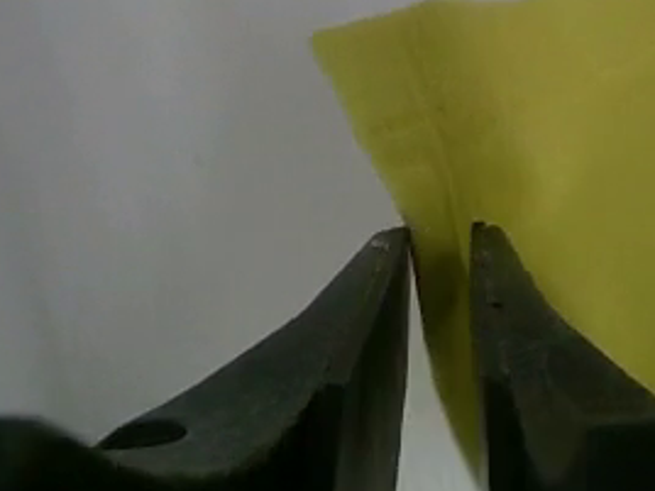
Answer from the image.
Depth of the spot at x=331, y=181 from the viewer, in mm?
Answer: I'd estimate 218 millimetres.
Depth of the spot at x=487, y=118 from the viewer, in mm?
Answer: I'd estimate 194 millimetres.
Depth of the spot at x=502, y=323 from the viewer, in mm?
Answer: I'd estimate 102 millimetres.
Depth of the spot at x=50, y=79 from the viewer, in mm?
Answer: I'd estimate 252 millimetres.
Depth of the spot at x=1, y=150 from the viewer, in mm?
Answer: I'd estimate 259 millimetres.
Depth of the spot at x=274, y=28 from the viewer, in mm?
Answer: I'd estimate 223 millimetres.
